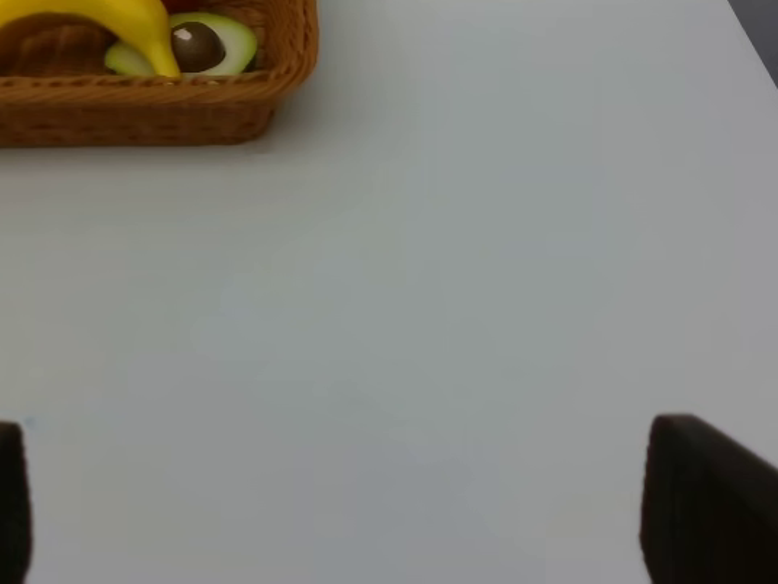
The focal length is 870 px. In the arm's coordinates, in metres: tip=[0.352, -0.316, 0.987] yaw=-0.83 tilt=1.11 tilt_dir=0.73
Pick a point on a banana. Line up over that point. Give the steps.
Banana: pixel (39, 9)
Spot straight below the gripper: below the image
Gap right in the image ≈ -0.151 m
Gap up in the image ≈ 0.370 m
Image right, in the arm's axes = (cos(yaw), sin(yaw)) = (cos(-0.83), sin(-0.83)) = (0.675, -0.738)
Image up, in the arm's axes = (-sin(yaw), cos(yaw)) = (0.738, 0.675)
Move = gap right × image right + gap up × image up = -0.151 × (0.675, -0.738) + 0.370 × (0.738, 0.675) = (0.171, 0.361) m
Target = tip + move = (0.352, -0.316) + (0.171, 0.361) = (0.523, 0.045) m
Length of the move = √(0.171² + 0.361²) = 0.399 m
Lined up already (within 0.02 m)? 0.399 ≥ 0.02, so no
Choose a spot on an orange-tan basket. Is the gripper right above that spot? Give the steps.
Orange-tan basket: pixel (80, 114)
Spot straight below the gripper: below the image
Gap right in the image ≈ -0.124 m
Gap up in the image ≈ 0.311 m
Image right, in the arm's axes = (cos(yaw), sin(yaw)) = (cos(-0.83), sin(-0.83)) = (0.675, -0.738)
Image up, in the arm's axes = (-sin(yaw), cos(yaw)) = (0.738, 0.675)
Move = gap right × image right + gap up × image up = -0.124 × (0.675, -0.738) + 0.311 × (0.738, 0.675) = (0.146, 0.301) m
Target = tip + move = (0.352, -0.316) + (0.146, 0.301) = (0.498, -0.015) m
Length of the move = √(0.146² + 0.301²) = 0.335 m
Lined up (within 0.02 m)? 0.335 ≥ 0.02, so no
